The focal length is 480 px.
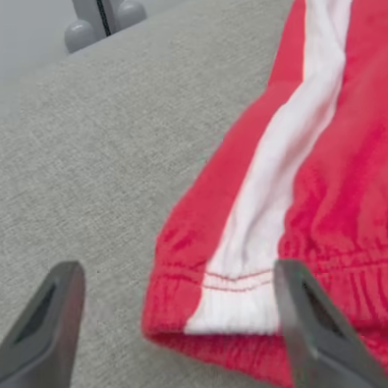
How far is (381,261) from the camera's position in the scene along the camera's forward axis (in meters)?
0.11

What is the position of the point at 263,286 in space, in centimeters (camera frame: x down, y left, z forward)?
(2.3, -1.7, 11.8)

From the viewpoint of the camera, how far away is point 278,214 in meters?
0.14

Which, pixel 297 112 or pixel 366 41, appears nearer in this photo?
pixel 297 112

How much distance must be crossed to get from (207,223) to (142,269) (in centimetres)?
4.2

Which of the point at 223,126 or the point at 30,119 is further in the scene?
the point at 30,119

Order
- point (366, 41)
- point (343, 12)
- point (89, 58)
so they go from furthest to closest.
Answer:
point (89, 58)
point (343, 12)
point (366, 41)

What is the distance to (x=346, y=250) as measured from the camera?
11.6 centimetres

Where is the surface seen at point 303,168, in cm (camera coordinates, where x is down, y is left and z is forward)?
(-0.7, -3.3, 14.6)

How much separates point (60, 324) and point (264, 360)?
5.3 cm

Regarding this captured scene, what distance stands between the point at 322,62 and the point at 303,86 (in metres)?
0.02

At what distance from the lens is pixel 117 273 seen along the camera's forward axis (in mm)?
165

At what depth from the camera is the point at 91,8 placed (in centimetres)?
61.3

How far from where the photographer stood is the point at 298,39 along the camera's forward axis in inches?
8.77

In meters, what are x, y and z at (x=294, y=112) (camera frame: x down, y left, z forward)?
(-0.027, -0.034, 0.166)

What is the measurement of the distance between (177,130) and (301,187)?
90 mm

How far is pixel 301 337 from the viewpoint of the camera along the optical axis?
0.270 ft

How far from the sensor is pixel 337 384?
0.236ft

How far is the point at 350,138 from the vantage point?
14.9 cm

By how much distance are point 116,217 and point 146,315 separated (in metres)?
0.07

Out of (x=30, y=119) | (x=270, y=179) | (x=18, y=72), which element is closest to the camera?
(x=270, y=179)

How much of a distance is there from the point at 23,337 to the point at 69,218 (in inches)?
4.36

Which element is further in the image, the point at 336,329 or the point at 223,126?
the point at 223,126
